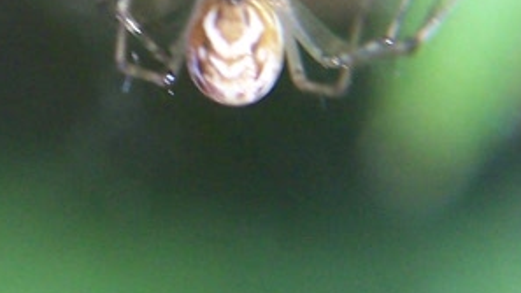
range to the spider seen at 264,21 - 0.038 m
